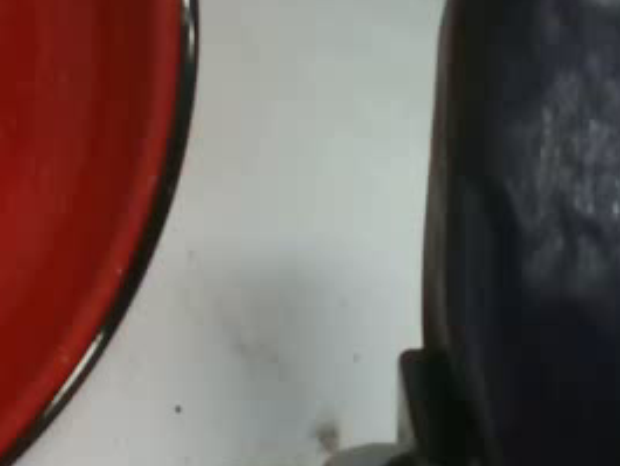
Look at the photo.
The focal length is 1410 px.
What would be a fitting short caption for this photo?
Close-up of a pale work surface
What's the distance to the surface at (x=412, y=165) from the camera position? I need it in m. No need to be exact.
0.32
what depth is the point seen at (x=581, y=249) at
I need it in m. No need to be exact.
0.15
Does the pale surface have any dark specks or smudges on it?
Yes, a few dark specks and smudges can be seen on it.
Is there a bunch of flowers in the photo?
No, there are no flowers in view.
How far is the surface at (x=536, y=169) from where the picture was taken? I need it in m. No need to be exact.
0.15
